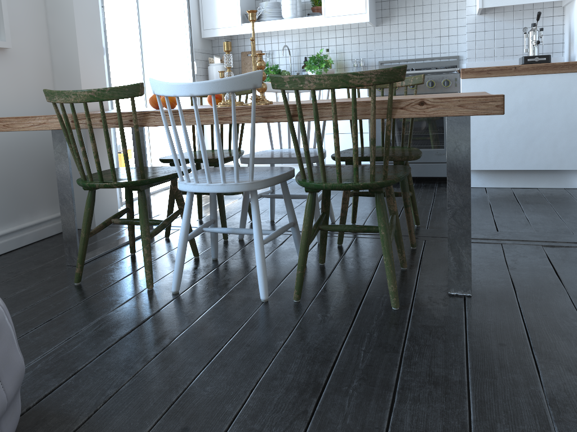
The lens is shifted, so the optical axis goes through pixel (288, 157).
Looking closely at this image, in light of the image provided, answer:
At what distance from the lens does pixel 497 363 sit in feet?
4.41

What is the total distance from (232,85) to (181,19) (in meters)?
13.3

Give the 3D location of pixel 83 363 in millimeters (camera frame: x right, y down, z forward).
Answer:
(-601, 604, 1451)

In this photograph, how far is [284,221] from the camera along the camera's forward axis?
9.75ft

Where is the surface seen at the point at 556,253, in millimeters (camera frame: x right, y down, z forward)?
(1178, 426, 2177)

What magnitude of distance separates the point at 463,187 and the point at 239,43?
3616mm

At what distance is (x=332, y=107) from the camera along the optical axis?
163 cm

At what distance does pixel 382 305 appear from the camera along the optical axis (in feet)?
5.71

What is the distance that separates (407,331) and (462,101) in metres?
0.75

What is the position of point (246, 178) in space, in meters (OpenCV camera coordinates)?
(-0.16, 0.08, 1.91)

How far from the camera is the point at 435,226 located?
269cm

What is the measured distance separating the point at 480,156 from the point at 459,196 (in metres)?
2.01

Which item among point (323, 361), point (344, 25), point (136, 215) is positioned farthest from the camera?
point (344, 25)

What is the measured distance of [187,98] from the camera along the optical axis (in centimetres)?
1360

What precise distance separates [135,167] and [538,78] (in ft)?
8.92

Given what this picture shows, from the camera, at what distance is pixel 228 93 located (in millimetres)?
2370

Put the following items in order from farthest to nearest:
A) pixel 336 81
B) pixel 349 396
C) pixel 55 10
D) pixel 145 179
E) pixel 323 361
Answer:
pixel 55 10
pixel 145 179
pixel 336 81
pixel 323 361
pixel 349 396

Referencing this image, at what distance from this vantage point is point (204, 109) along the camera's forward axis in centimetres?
185

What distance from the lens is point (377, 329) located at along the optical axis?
5.15 feet

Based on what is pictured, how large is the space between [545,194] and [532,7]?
5.24 ft

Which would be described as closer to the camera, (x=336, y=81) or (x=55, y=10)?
(x=336, y=81)

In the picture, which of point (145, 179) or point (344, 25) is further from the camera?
point (344, 25)

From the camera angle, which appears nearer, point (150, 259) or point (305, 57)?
point (150, 259)
